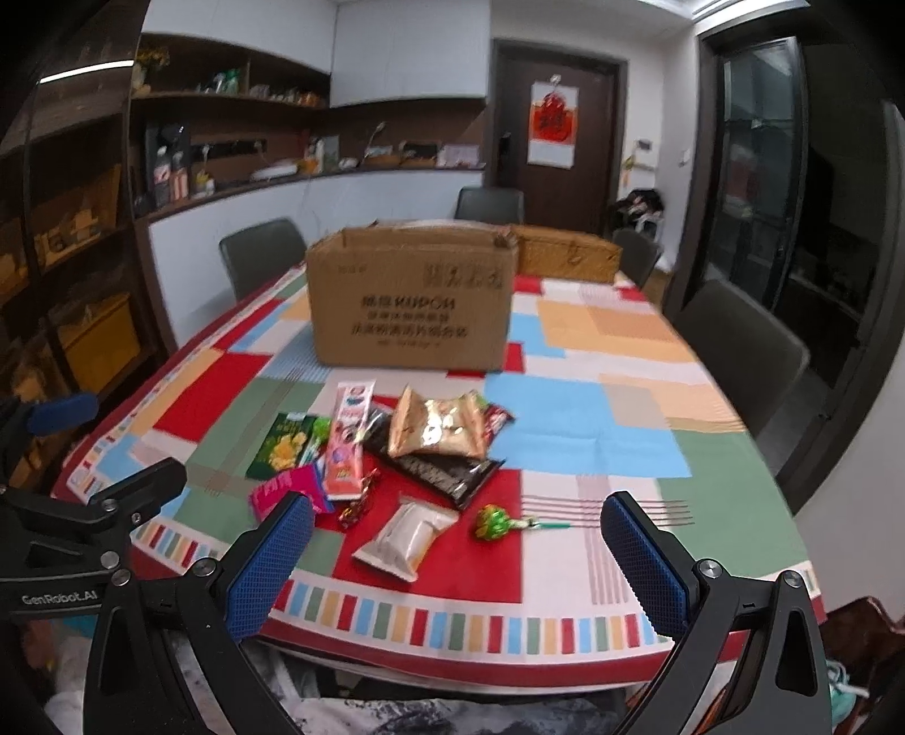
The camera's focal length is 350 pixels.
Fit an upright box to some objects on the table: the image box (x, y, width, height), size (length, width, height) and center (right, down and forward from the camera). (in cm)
white snack packet: [352, 497, 107, 85]; [6.3, 4.4, 2.8]; [-3.2, 12.0, 22.2] cm
green lollipop: [475, 504, 96, 37]; [7.1, 1.9, 2.5]; [5.2, 11.7, 23.5] cm
brown wrapped candy: [387, 386, 100, 73]; [7.9, 5.2, 5.3]; [-1.3, 5.7, 29.7] cm

